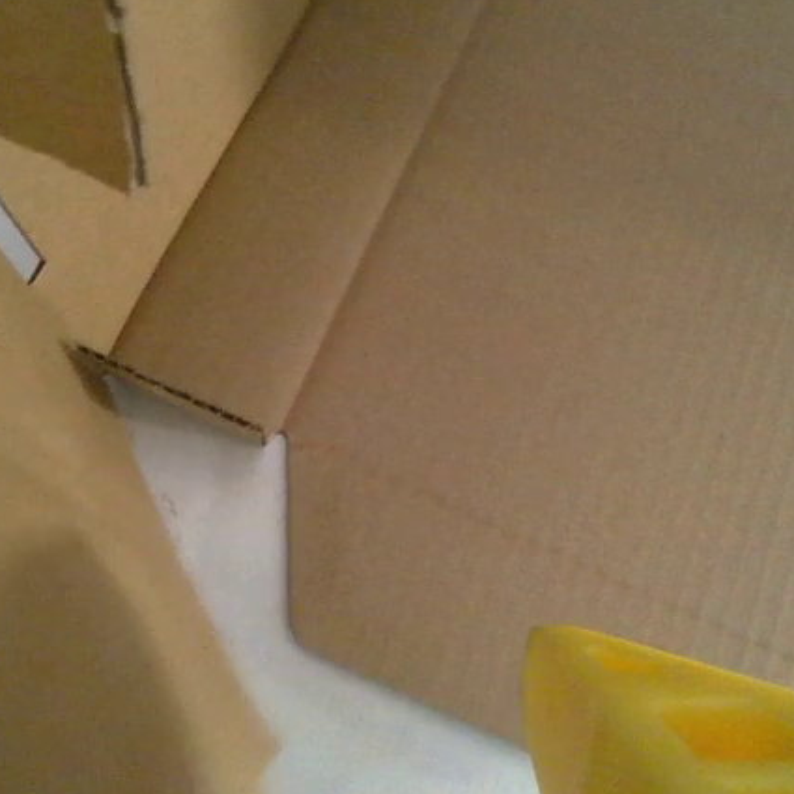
Which way is the cardboard seen at column 596, row 397, left or right of the gripper jaws? Reply in plain English.
Answer:
Right, that's it.
What is the forward (approach-axis) distance from the jaw tips to the cardboard seen at column 596, row 397? Reply in plain English.
Answer:
Approximately 122 mm.
